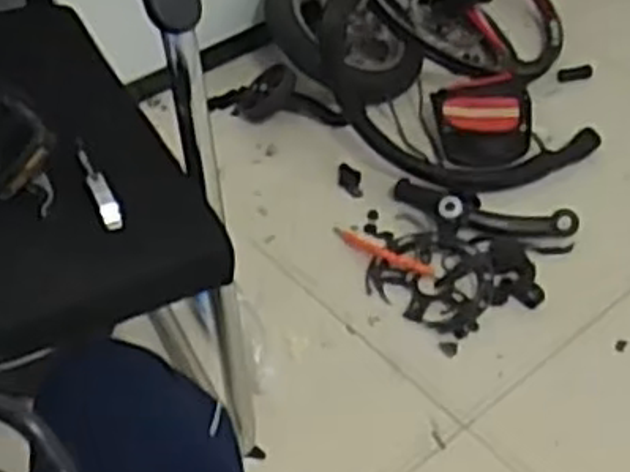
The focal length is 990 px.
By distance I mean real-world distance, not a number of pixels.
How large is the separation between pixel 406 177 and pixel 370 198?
6.6 cm

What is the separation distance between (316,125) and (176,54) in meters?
0.81

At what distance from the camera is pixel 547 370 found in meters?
1.28

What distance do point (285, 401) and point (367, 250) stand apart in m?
0.29

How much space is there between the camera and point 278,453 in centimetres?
118.4

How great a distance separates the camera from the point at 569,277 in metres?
1.38

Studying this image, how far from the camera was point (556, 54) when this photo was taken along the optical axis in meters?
1.77

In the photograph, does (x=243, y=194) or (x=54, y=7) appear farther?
(x=243, y=194)

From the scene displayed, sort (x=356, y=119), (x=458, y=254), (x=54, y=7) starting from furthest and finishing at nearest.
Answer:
(x=356, y=119), (x=458, y=254), (x=54, y=7)

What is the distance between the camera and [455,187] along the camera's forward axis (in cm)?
148.5

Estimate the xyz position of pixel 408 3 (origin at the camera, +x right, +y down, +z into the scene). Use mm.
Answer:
(168, -417, 1774)

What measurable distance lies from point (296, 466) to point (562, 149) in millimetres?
705

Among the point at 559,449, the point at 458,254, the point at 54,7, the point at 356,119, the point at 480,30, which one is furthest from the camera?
the point at 480,30

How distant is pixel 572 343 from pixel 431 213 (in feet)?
0.93

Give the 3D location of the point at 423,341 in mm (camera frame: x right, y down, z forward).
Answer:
(145, 141, 1316)

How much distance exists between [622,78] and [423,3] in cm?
37.0

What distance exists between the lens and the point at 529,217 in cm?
146.8

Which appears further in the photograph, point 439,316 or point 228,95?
point 228,95

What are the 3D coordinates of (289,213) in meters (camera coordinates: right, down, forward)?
(-0.037, -0.033, 1.452)

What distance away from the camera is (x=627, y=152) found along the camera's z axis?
5.106 ft

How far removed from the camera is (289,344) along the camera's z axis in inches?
50.30

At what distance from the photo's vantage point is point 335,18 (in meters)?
1.56

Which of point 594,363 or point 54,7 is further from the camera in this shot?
point 594,363
